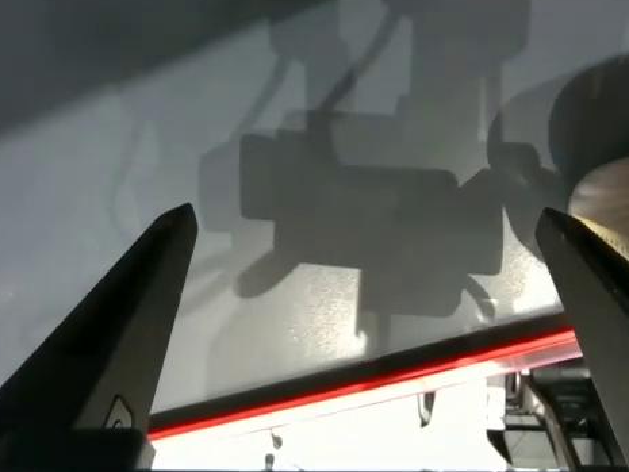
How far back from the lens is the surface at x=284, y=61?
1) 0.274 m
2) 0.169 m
2
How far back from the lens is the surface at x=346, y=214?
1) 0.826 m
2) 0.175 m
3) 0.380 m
2
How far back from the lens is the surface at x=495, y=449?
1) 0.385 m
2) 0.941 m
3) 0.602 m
2
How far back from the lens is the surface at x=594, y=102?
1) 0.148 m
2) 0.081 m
1
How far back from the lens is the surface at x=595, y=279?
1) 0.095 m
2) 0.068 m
1
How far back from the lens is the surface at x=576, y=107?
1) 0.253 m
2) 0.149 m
2
